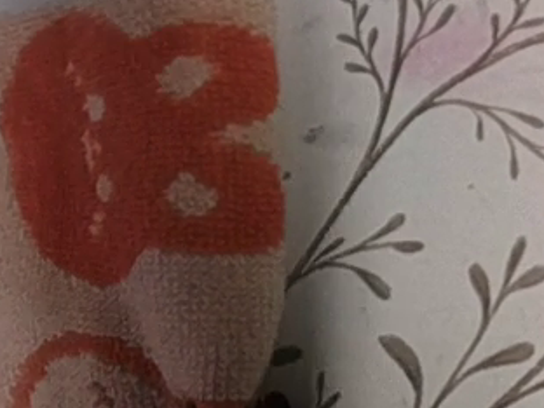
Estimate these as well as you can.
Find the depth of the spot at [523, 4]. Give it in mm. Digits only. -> 89
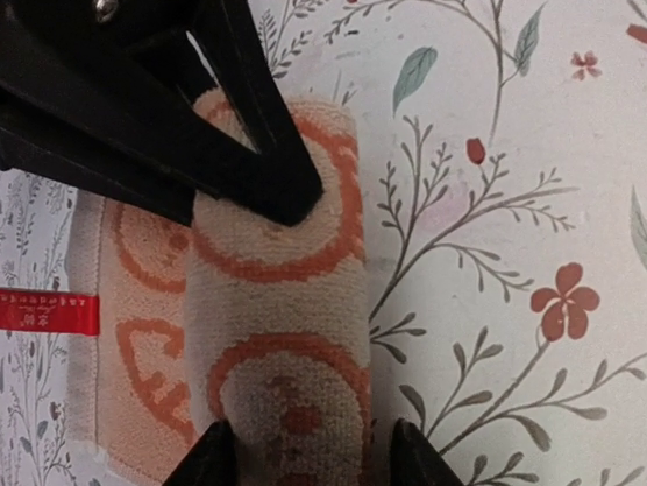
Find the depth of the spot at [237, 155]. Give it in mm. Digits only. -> 81
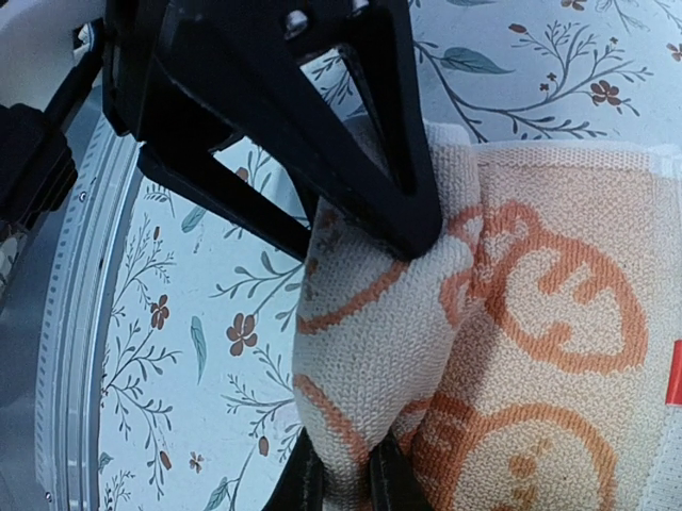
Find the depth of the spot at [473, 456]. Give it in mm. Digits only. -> 87
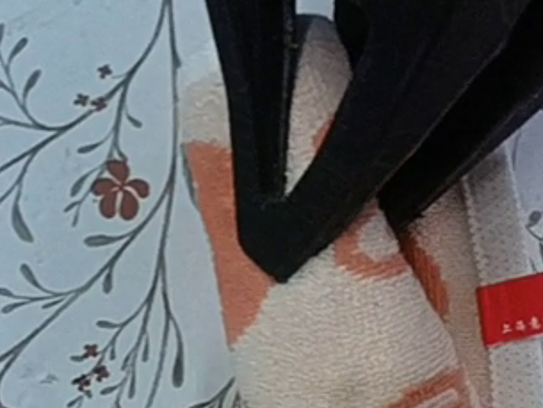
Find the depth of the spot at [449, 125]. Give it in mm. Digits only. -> 124
